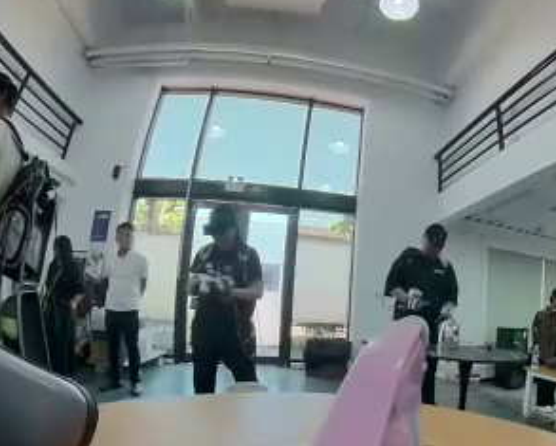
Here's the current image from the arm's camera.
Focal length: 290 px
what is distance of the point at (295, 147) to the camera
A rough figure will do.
From where the picture was taken, the point at (295, 147) is about 398cm away.
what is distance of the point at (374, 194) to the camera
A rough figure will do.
From where the picture was taken, the point at (374, 194) is about 356cm away.
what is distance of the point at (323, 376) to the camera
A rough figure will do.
From where the picture was taken, the point at (323, 376) is about 274cm away.
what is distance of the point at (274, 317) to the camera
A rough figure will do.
From where the picture was taken, the point at (274, 317) is about 340cm away.
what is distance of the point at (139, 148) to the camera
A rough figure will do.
From where the picture was taken, the point at (139, 148) is about 402cm away.
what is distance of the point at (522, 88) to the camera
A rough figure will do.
From where the picture was taken, the point at (522, 88) is about 206cm away.
